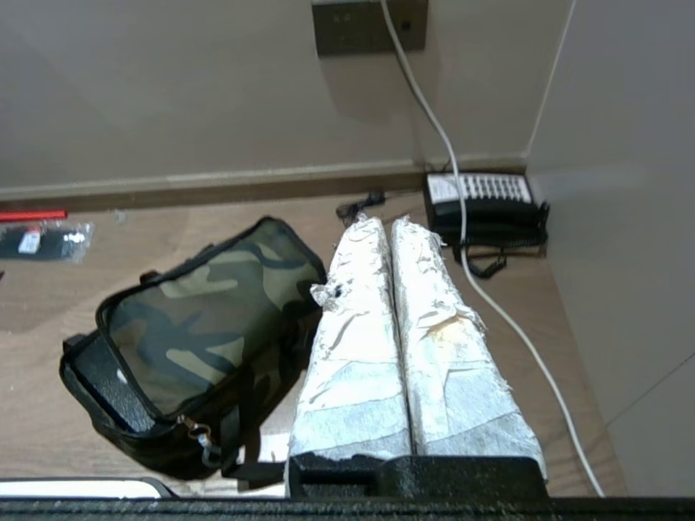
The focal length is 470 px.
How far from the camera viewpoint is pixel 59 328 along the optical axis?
858 millimetres

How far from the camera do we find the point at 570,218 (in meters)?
0.777

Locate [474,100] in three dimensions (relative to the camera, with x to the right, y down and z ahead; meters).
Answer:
(0.231, -0.290, 0.845)

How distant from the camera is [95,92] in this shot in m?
0.804

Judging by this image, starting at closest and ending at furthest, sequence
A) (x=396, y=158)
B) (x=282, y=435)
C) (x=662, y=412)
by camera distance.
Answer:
(x=662, y=412) < (x=282, y=435) < (x=396, y=158)

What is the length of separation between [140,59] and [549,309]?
81.3 cm

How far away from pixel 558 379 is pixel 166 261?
2.471ft

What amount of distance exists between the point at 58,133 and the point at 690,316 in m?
1.034

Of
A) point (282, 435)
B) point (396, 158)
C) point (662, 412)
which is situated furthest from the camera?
point (396, 158)

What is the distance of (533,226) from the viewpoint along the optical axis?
2.887 feet

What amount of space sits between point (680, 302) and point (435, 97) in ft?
1.688

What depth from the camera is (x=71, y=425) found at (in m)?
0.746

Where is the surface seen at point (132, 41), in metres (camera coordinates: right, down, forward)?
(-0.340, -0.347, 0.735)

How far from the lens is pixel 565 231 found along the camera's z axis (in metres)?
0.806

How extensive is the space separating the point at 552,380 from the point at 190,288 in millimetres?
582

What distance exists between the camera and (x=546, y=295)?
0.841 metres

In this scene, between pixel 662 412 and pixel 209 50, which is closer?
pixel 662 412

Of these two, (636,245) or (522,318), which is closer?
(636,245)

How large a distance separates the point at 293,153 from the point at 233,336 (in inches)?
17.03

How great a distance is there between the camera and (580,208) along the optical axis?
0.740 meters

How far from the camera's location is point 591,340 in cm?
72.6

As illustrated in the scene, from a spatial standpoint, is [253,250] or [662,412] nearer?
[662,412]

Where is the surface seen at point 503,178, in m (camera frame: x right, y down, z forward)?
(0.321, -0.169, 0.959)
